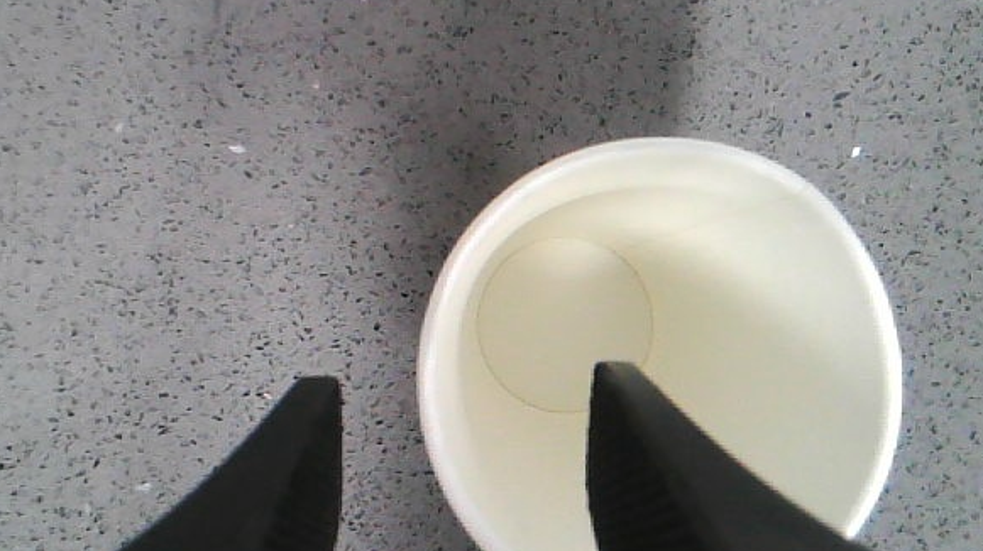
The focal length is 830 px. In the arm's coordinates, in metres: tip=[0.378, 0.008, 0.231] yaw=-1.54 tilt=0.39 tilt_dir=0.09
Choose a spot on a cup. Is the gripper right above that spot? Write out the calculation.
Cup: pixel (677, 257)
Going straight down, the gripper lands at: (463, 399)
Error right in the image ≈ 0.054 m
Error up in the image ≈ 0.020 m
Image right, in the arm's axes = (cos(yaw), sin(yaw)) = (cos(-1.54), sin(-1.54)) = (0.031, -1.000)
Image up, in the arm's axes = (-sin(yaw), cos(yaw)) = (1.000, 0.031)
Move = error right · image right + error up · image up = 0.054 · (0.031, -1.000) + 0.020 · (1.000, 0.031) = (0.022, -0.053) m
Goal = tip + move = (0.378, 0.008) + (0.022, -0.053) = (0.400, -0.045) m
Distance to move = √(0.022² + (-0.053)²) = 0.057 m
Lined up (within 0.02 m)? 0.057 ≥ 0.02, so no
